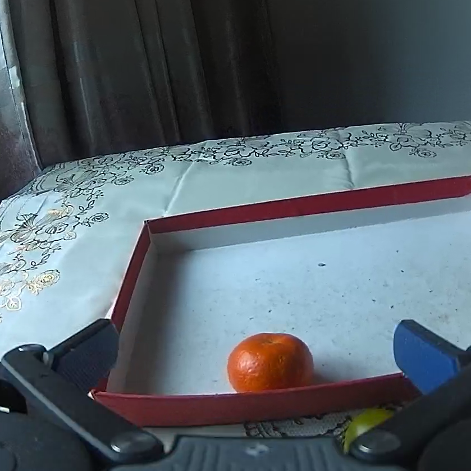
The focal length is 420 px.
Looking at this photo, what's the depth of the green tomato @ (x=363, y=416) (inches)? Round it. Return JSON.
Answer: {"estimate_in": 7}
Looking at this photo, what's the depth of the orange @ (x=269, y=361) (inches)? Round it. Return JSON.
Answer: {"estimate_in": 8}
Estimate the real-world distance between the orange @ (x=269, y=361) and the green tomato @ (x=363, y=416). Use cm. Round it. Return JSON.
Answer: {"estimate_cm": 5}
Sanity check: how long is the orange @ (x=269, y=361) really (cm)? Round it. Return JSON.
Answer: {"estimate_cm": 4}
